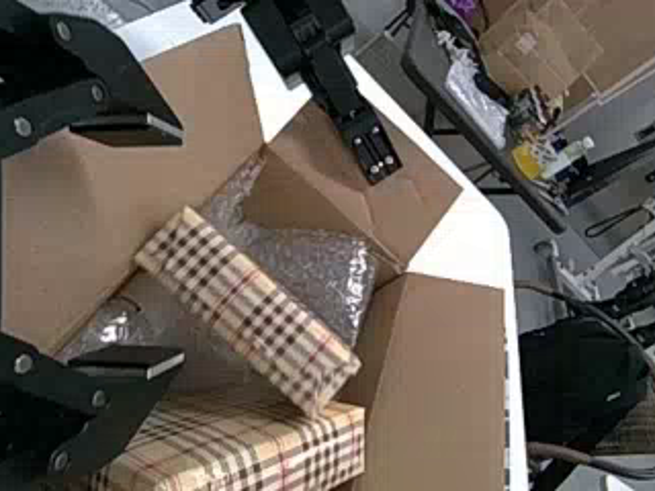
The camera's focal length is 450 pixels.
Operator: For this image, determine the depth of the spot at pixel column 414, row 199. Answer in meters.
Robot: 0.324
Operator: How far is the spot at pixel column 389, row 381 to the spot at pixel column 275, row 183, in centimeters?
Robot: 15.6
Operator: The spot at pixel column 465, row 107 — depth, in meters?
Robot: 1.202
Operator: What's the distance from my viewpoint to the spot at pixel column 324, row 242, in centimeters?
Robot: 31.8
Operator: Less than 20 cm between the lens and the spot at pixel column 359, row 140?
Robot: nope
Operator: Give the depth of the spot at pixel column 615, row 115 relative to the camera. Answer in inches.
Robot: 164.9
